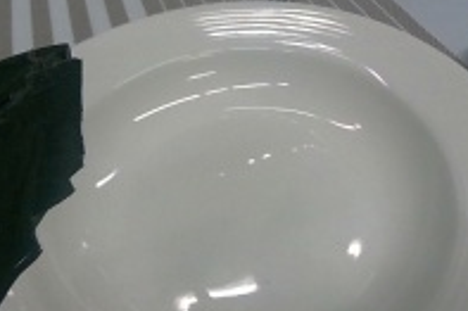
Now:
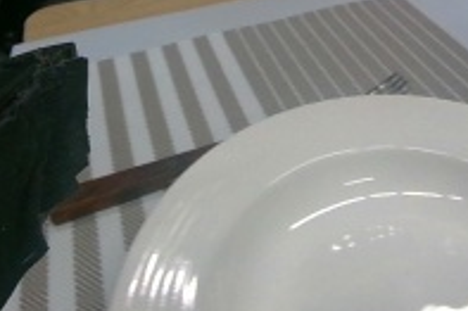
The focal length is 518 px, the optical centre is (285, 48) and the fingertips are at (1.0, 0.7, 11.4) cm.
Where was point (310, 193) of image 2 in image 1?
[163, 88]
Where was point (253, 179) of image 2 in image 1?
[107, 74]
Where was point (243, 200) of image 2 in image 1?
[94, 93]
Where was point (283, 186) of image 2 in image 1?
[136, 83]
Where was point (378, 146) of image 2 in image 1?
[242, 46]
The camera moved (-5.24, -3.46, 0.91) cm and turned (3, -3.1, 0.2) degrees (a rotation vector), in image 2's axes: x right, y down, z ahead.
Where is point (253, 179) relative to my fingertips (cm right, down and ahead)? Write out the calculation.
In image 1: (107, 74)
Lens distortion: small
Corrected for the turn = (107, 74) rotated by (-3, 3.1, -0.2) degrees = (137, 101)
Disparity in x = 137 - 253 = -116 px
Pixels from centre = 137 - 285 = -148 px
Depth = (focal length · move right - pixels from centre · move ahead) / disparity = (518 · (-5.24) - (-148) · 0.91) / (-116) = (-2714.32 - (-134.68)) / (-116) = -2579.64 / (-116) = 22.2 cm
Right of the camera = (x - centre x) · depth / focal length = (253 - 285) · 22.2 / 518 = -1.4 cm
Down from the camera = (y - centre y) · depth / focal length = (179 - 48) · 22.2 / 518 = 5.6 cm
Offset = (right, down, depth) - fingertips = (-1.4, 5.6, 22.2) - (1.0, 0.7, 11.4) = (-2.4, 4.9, 10.8) cm
Between the fingers? no
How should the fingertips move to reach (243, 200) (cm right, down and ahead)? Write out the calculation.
In image 1: (94, 93)
Lens distortion: small
Corrected for the turn = (94, 93) rotated by (-3, 3.1, -0.2) degrees = (124, 120)
Disparity in x = 124 - 243 = -119 px
Pixels from centre = 124 - 285 = -161 px
Depth = (focal length · move right - pixels from centre · move ahead) / disparity = (518 · (-5.24) - (-161) · 0.91) / (-119) = (-2714.32 - (-146.51)) / (-119) = -2567.81 / (-119) = 21.6 cm
Right of the camera = (x - centre x) · depth / focal length = (243 - 285) · 21.6 / 518 = -1.8 cm
Down from the camera = (y - centre y) · depth / focal length = (200 - 48) · 21.6 / 518 = 6.3 cm
Offset = (right, down, depth) - fingertips = (-1.8, 6.3, 21.6) - (1.0, 0.7, 11.4) = (-2.8, 5.6, 10.2) cm
Between the fingers? no
